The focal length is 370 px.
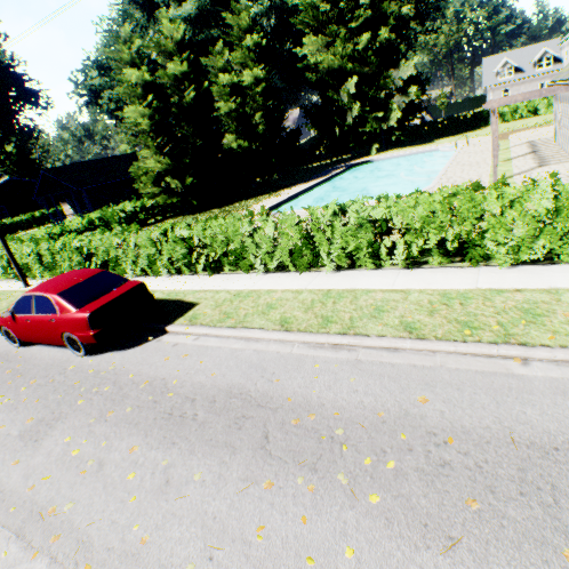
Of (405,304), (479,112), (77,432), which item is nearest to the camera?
(77,432)

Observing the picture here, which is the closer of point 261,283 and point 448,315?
point 448,315

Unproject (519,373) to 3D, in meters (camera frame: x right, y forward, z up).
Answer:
(3.32, 4.95, -1.24)

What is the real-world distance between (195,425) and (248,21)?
127ft

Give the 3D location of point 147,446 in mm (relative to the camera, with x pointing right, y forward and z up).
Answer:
(-1972, 5651, -2361)

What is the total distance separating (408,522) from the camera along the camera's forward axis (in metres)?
3.60

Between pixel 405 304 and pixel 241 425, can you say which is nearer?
pixel 241 425

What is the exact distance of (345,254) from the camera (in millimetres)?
9520

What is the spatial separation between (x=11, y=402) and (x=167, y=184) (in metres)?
23.0

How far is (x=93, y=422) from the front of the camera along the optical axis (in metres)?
6.58

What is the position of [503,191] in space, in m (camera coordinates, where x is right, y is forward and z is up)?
(5.01, 7.88, 2.13)

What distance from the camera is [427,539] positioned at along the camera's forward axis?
3411 millimetres

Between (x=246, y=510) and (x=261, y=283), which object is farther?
(x=261, y=283)

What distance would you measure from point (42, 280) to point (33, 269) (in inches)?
31.3

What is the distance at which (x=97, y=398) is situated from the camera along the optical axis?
7261mm

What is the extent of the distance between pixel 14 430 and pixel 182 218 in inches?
831

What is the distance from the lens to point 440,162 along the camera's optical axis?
29951 millimetres

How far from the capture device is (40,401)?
7.70m

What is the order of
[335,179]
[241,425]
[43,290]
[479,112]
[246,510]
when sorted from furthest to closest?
[479,112], [335,179], [43,290], [241,425], [246,510]

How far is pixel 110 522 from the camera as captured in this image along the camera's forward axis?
461cm

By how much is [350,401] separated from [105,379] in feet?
17.1

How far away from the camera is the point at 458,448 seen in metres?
4.16

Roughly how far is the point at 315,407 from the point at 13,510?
4.18 meters
